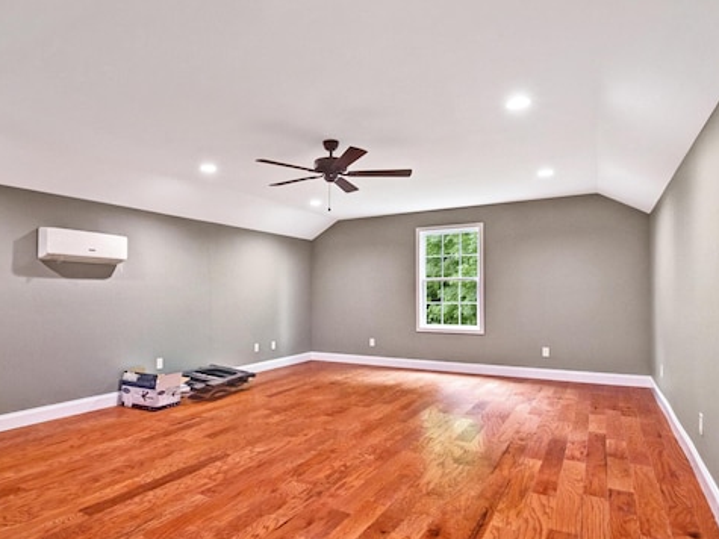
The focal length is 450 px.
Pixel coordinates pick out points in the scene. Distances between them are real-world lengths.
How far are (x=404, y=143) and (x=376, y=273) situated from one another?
12.7 feet

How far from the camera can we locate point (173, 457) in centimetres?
316

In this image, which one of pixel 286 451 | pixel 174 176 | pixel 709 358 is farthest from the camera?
pixel 174 176

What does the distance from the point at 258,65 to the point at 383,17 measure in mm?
793

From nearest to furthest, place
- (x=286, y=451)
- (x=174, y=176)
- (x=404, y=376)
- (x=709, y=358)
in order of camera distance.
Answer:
(x=709, y=358)
(x=286, y=451)
(x=174, y=176)
(x=404, y=376)

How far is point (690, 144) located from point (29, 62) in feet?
14.0

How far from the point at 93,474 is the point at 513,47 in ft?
11.9

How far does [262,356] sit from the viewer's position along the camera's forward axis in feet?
22.9

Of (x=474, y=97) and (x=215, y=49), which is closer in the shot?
(x=215, y=49)

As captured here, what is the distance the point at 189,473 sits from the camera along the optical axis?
114 inches

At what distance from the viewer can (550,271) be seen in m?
6.45

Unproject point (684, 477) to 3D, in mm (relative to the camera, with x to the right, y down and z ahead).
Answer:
(2047, 1323, 3013)

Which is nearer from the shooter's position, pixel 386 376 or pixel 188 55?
pixel 188 55

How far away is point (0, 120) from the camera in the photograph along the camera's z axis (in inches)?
122

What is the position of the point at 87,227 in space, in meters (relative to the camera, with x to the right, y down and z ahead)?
(-2.88, -0.44, 4.56)

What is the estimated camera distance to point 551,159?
15.1 feet

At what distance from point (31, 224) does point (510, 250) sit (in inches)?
232

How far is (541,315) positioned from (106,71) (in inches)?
230

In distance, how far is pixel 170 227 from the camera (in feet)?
18.2

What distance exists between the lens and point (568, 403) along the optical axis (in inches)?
197

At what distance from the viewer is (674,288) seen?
4.01 m

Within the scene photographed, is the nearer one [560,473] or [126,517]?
[126,517]

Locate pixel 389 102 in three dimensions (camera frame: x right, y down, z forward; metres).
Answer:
(0.19, -1.13, 3.13)
